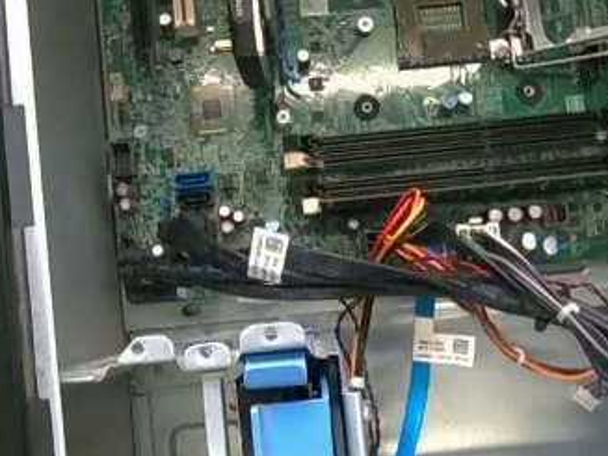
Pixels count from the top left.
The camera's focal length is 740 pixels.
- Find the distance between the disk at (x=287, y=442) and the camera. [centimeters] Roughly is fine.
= 19
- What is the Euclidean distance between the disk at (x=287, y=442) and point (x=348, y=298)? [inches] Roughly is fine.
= 4
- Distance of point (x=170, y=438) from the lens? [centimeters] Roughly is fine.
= 35
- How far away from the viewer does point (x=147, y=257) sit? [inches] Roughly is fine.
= 12
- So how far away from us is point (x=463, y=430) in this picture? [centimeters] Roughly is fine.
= 35
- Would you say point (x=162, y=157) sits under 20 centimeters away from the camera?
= no
